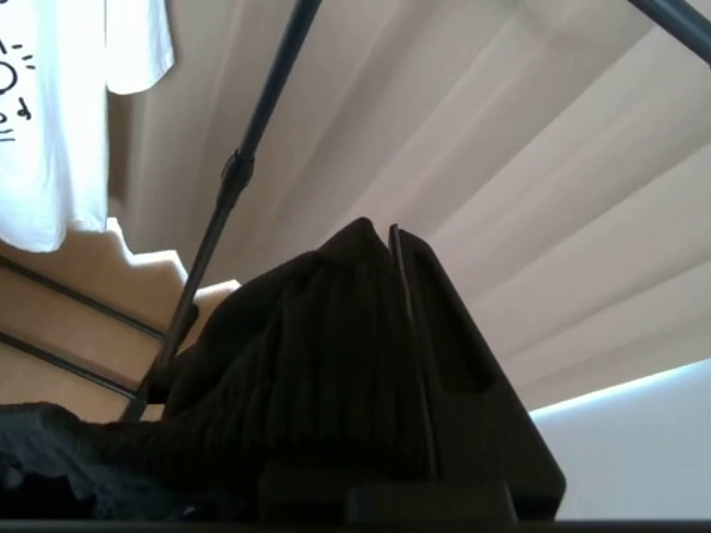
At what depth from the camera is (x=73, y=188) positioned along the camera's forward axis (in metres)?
0.878

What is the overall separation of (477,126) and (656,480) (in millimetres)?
807

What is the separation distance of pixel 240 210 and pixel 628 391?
1000 millimetres

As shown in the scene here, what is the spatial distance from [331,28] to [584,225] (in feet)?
1.750

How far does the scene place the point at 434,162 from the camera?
839 millimetres

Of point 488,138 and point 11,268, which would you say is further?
point 11,268

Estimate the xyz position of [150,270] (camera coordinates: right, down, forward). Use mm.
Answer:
(-565, 10, 1323)

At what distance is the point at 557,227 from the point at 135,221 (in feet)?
3.069

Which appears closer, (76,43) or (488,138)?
(76,43)

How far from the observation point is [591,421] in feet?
3.940

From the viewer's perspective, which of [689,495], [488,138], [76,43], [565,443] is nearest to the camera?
[76,43]

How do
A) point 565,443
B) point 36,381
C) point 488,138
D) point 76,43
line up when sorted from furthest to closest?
point 565,443
point 36,381
point 488,138
point 76,43

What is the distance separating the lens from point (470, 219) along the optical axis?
0.908 metres

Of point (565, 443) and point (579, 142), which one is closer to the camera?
point (579, 142)

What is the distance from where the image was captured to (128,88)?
2.377ft

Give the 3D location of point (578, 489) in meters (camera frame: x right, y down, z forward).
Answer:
(0.527, 0.526, 1.142)

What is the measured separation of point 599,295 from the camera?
3.169 ft

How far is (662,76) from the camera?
62.5cm

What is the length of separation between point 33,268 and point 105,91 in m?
0.661

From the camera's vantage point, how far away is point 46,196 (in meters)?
0.812

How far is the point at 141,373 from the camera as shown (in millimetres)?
1183

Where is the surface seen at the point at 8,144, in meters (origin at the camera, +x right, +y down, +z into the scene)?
(-0.517, -0.182, 0.703)

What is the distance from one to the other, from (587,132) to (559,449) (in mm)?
878
